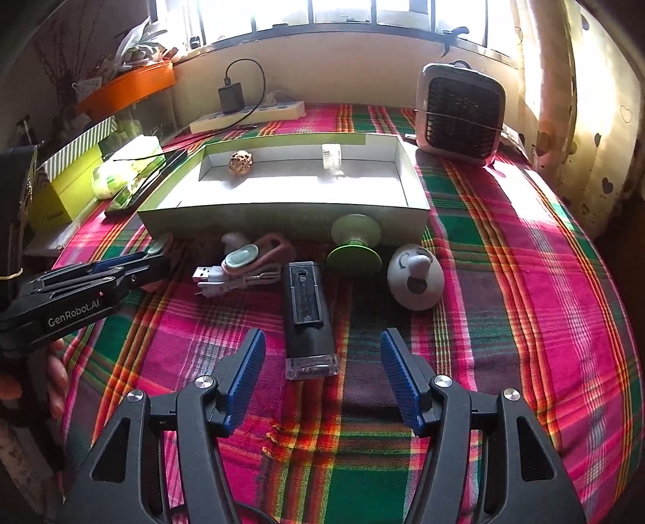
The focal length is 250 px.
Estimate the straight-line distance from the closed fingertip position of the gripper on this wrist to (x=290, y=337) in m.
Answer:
0.021

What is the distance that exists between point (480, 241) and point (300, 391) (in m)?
0.182

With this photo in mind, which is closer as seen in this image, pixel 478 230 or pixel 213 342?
pixel 213 342

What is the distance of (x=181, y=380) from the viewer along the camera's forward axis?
0.120 m

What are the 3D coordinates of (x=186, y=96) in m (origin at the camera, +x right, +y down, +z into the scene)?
(-0.363, -0.471, 0.476)

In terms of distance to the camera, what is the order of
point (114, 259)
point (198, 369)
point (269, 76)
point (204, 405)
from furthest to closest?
point (269, 76) > point (114, 259) > point (198, 369) > point (204, 405)

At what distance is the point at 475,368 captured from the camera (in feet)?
0.378

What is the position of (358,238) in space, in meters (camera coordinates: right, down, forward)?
(0.023, -0.020, 0.152)

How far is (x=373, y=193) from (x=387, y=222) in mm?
72

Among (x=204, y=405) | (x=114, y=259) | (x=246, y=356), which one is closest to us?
(x=204, y=405)

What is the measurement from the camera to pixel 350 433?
0.331ft

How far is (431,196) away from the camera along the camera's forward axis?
22.3 centimetres

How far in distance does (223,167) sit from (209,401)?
29.4 cm

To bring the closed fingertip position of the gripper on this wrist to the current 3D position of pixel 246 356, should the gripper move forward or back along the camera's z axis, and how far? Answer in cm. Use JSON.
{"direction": "back", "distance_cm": 3.7}

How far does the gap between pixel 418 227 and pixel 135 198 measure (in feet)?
1.100

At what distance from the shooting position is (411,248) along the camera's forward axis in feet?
0.495

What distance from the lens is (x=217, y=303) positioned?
0.510 feet

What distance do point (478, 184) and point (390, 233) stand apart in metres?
0.173

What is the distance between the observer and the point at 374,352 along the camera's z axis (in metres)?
0.129

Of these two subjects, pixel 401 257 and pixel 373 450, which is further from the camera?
pixel 401 257

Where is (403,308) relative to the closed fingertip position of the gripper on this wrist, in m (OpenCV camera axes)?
(0.050, -0.013, 0.017)

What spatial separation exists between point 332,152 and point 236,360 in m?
0.221

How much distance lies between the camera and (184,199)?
9.56 inches

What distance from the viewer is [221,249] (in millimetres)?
168

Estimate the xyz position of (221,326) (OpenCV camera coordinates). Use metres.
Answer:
(-0.062, 0.035, 0.144)

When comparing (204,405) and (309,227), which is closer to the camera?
(204,405)

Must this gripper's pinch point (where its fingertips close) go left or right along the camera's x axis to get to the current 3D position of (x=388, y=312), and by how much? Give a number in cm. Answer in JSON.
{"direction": "right", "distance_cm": 4.0}
